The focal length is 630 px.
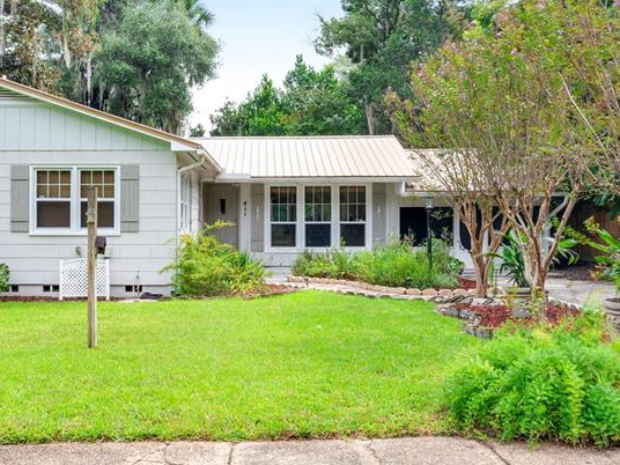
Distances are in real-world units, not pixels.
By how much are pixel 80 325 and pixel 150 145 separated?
4.52 metres

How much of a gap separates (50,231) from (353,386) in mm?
8482

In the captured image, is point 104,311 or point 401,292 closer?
point 104,311

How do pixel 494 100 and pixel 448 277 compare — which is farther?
pixel 448 277

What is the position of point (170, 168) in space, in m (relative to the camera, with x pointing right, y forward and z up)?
(-2.70, 11.93, 1.24)

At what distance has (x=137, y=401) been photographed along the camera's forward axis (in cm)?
477

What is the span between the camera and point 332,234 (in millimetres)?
16171

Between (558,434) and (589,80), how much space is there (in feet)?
10.1

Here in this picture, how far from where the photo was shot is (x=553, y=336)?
5314mm

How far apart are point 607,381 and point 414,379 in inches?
60.7

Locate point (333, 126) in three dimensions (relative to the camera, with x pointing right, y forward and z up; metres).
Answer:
(1.15, 33.30, 5.56)

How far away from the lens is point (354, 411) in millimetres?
4679

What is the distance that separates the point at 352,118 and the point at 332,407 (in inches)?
1138

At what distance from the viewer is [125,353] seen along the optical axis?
6592mm

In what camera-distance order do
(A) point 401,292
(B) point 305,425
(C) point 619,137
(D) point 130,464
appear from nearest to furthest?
(D) point 130,464 → (B) point 305,425 → (C) point 619,137 → (A) point 401,292

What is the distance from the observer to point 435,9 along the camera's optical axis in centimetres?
2855

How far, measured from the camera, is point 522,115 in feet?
28.7

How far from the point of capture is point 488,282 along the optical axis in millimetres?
11541

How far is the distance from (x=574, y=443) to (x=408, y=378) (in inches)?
63.6

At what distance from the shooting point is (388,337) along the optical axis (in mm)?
7597

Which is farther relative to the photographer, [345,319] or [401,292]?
[401,292]

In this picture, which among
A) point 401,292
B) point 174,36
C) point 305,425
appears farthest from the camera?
point 174,36

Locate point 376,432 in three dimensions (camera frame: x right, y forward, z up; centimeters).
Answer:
(43, 432, -133)
